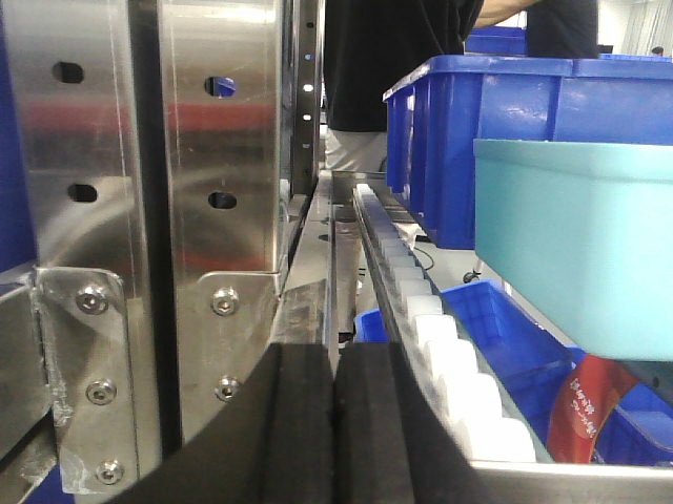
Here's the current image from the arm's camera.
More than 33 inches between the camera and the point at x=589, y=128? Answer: No.
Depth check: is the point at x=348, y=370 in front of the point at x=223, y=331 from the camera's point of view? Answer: Yes.
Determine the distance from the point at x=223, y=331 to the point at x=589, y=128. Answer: 14.2 inches.
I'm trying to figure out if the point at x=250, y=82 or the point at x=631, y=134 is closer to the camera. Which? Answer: The point at x=250, y=82.
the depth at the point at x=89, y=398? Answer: 10.4 inches.
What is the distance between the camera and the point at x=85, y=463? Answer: 10.9 inches.
